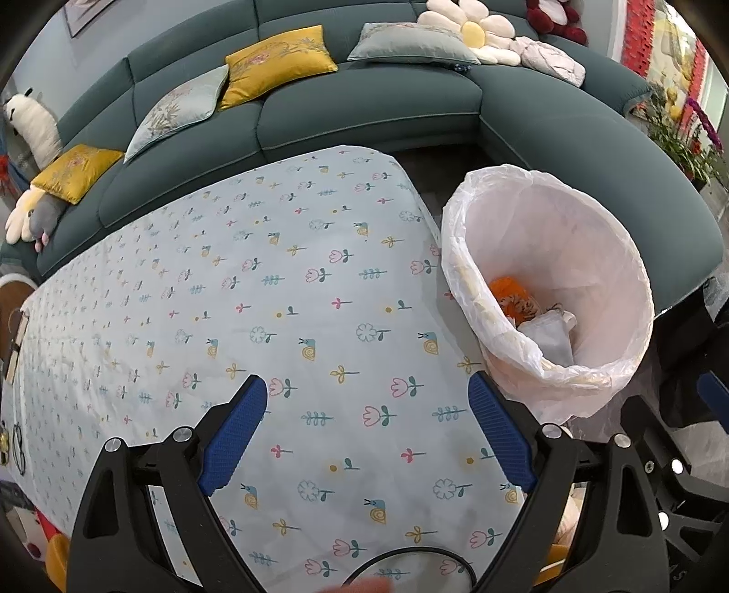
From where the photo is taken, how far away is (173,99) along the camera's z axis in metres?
0.646

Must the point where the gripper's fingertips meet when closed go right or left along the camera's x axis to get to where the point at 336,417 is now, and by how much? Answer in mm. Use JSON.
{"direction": "left", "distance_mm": 21}

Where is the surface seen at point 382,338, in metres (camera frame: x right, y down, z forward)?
(0.013, 0.033, 0.220)

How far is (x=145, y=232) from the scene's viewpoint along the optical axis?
1.166ft

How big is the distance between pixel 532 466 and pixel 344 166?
0.376 m

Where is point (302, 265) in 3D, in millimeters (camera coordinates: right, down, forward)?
(-61, -30, 268)

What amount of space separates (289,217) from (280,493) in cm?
27.8

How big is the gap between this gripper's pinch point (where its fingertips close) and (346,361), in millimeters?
86

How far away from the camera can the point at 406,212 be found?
0.947 feet

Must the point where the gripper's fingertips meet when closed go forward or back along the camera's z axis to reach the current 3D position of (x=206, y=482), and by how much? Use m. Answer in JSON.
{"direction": "back", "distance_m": 0.077}

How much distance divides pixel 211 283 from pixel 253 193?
150 mm

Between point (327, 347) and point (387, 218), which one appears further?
point (387, 218)

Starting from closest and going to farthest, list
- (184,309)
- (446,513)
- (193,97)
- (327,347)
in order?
1. (446,513)
2. (327,347)
3. (184,309)
4. (193,97)

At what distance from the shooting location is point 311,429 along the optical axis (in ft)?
0.621

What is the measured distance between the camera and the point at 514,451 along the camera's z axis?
6.6 cm

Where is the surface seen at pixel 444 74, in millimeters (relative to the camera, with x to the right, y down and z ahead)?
(251, -707, 663)

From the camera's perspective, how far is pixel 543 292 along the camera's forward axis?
1.228 ft

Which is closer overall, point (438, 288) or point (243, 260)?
point (438, 288)

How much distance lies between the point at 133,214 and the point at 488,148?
1.197 m

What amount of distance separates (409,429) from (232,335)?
174mm

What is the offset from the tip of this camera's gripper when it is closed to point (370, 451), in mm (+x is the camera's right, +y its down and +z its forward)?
(4, 74, 46)

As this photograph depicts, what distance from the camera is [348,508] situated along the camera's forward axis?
156 millimetres

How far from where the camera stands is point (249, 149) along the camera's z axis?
67.8 centimetres

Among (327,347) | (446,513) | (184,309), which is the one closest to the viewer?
(446,513)

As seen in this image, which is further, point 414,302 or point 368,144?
point 368,144

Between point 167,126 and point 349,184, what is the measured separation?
859 mm

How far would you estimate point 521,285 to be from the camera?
15.42 inches
